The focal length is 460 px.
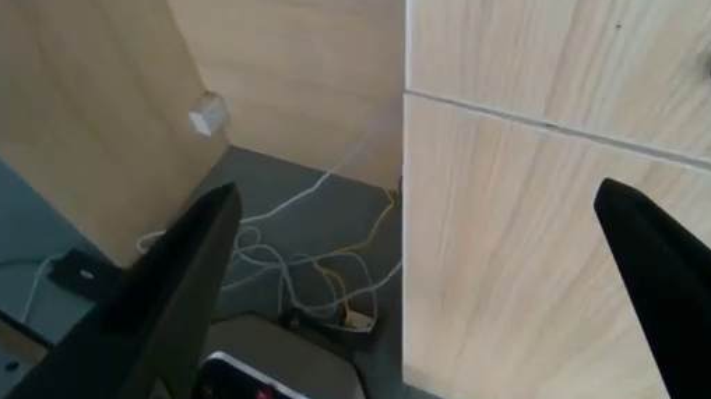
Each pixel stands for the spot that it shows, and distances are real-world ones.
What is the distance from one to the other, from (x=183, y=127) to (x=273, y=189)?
0.275 m

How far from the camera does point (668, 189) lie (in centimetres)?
31.8

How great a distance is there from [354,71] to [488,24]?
681mm

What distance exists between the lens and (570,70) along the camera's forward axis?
0.268 m

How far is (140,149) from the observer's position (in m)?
1.109

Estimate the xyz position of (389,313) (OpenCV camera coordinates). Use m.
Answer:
(0.077, 0.262, 1.029)

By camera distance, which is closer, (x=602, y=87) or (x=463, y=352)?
(x=602, y=87)

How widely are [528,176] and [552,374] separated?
16.35 inches

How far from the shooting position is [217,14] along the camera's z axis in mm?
951

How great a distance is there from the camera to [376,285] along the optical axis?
1074mm

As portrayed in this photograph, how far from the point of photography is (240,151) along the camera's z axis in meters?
1.327

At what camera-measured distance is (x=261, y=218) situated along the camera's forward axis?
1202 mm

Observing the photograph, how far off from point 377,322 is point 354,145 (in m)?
0.423

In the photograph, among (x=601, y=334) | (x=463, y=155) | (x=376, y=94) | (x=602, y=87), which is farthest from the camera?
(x=376, y=94)

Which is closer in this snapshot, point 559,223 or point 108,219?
point 559,223

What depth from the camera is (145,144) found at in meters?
1.121

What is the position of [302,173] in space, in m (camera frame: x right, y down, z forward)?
(-0.143, -0.069, 1.259)

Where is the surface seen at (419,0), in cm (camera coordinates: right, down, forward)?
(3.8, -11.8, 26.9)

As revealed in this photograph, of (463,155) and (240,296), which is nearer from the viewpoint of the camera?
(463,155)

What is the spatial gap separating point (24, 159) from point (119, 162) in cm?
20.3

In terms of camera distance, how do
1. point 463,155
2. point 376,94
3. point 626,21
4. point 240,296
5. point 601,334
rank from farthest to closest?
point 240,296, point 376,94, point 601,334, point 463,155, point 626,21

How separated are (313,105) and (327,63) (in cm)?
14.2

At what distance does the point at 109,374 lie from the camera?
0.066 meters
